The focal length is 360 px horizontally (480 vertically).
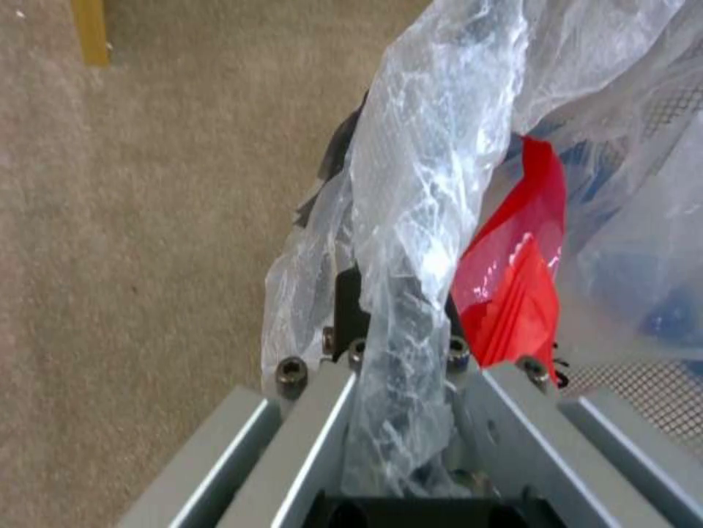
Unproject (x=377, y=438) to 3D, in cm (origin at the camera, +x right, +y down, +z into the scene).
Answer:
(0.7, 3.3, 9.1)

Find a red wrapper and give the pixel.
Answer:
[517, 286]

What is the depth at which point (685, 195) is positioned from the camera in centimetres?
18.5

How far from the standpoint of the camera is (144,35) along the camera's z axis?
47.5cm

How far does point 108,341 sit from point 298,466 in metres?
0.407

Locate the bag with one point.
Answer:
[417, 190]

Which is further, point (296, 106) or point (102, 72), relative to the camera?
point (296, 106)

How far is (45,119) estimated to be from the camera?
40.5 centimetres

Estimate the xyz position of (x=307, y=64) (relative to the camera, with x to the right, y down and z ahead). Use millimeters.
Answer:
(-69, -247, 578)

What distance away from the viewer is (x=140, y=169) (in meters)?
0.437

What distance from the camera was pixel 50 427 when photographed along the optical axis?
13.68 inches

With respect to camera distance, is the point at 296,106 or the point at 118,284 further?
the point at 296,106

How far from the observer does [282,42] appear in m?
0.565

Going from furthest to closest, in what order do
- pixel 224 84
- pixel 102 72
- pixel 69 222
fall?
pixel 224 84 > pixel 102 72 > pixel 69 222

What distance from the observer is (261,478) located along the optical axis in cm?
6.4

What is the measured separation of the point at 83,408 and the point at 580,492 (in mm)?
440

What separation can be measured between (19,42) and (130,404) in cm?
34.2

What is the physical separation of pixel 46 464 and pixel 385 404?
40.6cm

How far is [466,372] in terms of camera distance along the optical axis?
10.0 centimetres
